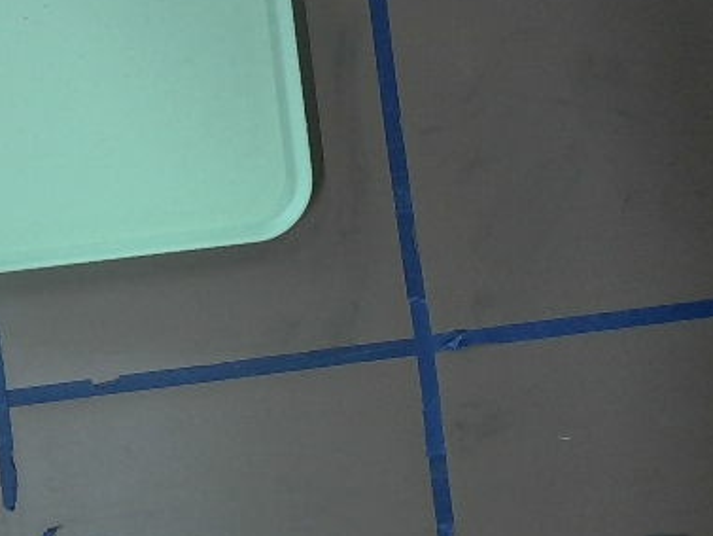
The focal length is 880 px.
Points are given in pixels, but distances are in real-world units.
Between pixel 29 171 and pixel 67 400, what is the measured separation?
0.435ft

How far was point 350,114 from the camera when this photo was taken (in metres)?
0.496

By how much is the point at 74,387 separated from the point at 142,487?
0.227 feet

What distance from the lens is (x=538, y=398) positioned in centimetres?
50.5

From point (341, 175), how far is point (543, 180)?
0.114 meters

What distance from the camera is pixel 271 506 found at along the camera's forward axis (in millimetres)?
501

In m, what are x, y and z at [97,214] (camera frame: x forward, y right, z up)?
(0.491, -0.147, 0.030)

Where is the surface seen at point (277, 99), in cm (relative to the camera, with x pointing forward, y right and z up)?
(49.3, -4.5, 9.5)

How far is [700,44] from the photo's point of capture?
0.502 m

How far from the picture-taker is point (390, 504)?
0.504 m

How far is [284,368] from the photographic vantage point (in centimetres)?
49.9

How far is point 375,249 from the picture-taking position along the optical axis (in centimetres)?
49.9

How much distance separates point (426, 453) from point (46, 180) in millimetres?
266

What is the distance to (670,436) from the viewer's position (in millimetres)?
508

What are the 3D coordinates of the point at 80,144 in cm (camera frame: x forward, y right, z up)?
(49.0, -15.7, 7.0)

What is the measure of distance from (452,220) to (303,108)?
0.105m

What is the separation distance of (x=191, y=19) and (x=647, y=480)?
0.366 meters

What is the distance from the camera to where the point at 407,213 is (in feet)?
1.638
